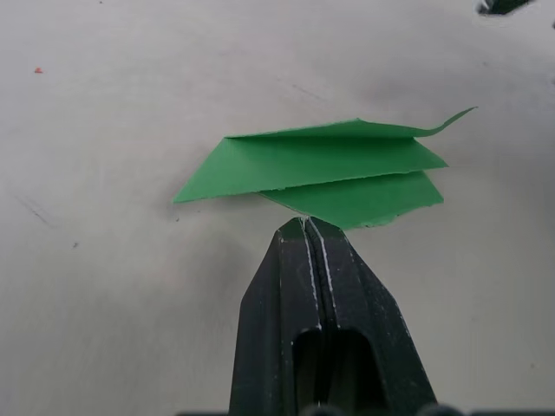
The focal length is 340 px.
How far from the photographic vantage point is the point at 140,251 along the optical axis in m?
0.131

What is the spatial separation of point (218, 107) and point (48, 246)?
0.109 m

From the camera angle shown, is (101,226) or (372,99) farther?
(372,99)

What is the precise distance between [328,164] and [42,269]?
4.87 inches

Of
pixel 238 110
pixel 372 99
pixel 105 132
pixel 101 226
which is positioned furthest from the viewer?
pixel 372 99

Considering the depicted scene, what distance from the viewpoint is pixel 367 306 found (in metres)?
0.062

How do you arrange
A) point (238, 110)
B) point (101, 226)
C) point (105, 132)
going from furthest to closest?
point (238, 110) > point (105, 132) > point (101, 226)

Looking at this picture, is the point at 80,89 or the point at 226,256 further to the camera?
the point at 80,89

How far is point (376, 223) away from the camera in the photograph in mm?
160

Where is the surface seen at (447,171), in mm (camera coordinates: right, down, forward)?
(102, -22, 203)

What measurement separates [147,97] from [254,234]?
0.098 m

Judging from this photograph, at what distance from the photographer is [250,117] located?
0.624 feet

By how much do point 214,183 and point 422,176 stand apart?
116mm

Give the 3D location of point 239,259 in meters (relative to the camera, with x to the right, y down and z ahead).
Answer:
(-0.016, 0.021, 0.139)

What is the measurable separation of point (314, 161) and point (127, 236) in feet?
0.290

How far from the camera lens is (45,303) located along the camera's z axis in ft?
0.369

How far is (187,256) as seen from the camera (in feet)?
0.440

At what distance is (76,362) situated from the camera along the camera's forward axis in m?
0.105

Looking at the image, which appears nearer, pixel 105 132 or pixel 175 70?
pixel 105 132

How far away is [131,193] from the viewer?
144 mm

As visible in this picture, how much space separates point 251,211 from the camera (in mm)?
148

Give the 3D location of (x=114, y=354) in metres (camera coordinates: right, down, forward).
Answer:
(-0.053, 0.048, 0.109)
